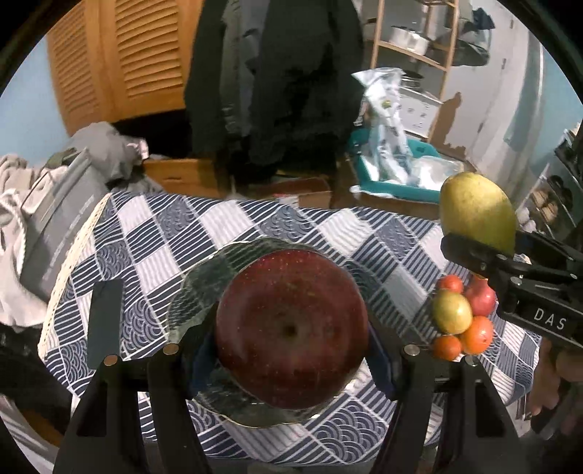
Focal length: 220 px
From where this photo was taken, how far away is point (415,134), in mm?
669 millimetres.
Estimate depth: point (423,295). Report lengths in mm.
That's 322 millimetres.
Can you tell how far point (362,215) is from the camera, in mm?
The depth is 385 millimetres.
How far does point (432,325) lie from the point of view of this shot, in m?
I'd say 0.293 metres.
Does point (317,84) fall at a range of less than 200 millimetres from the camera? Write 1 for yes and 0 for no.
0
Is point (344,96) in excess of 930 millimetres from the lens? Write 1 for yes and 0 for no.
0
